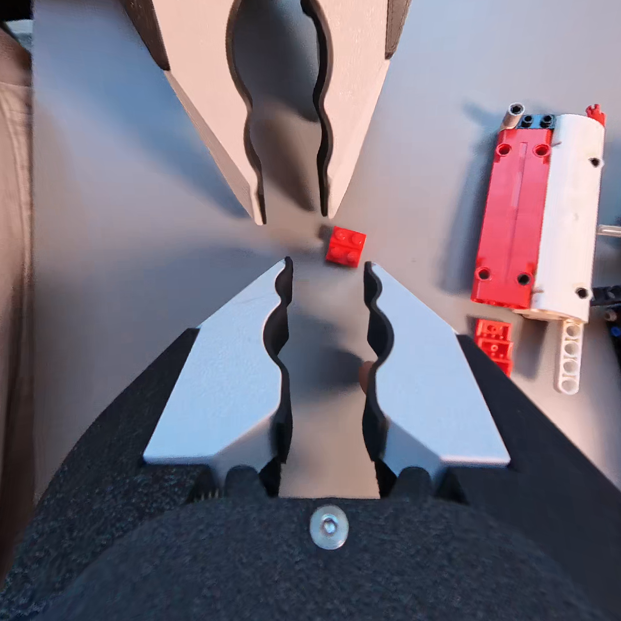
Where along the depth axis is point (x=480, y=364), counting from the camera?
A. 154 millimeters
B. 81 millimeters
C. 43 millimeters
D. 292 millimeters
B.
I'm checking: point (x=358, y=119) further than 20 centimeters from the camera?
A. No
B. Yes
A.
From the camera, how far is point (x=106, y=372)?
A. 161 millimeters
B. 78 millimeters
A.
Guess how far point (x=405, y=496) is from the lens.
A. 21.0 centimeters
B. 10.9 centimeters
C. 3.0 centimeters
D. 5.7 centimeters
D.
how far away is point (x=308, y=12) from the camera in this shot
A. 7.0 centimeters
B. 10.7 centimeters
B.
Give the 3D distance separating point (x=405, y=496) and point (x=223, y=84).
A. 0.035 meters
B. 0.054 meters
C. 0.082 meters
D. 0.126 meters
D.
